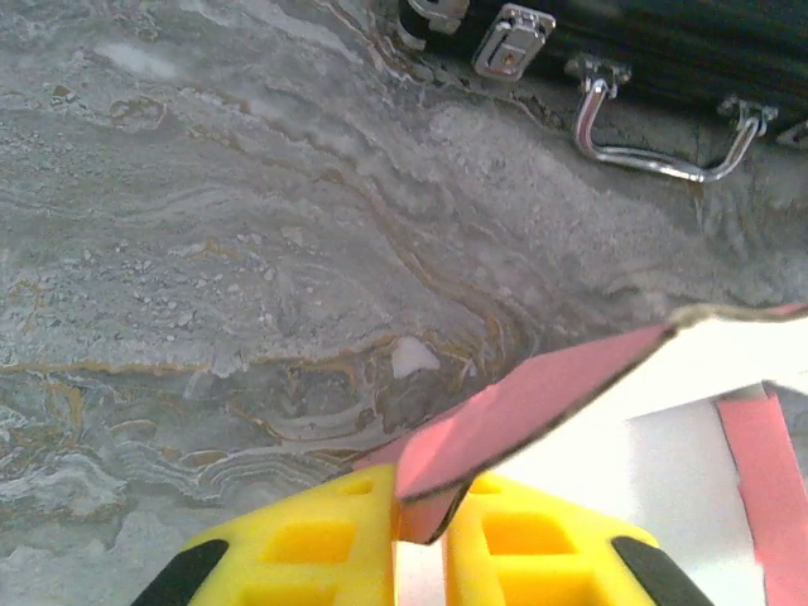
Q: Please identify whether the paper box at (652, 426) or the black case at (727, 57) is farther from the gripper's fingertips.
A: black case
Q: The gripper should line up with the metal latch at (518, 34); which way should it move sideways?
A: right
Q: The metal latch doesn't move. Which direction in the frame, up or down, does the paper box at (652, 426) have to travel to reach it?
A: up
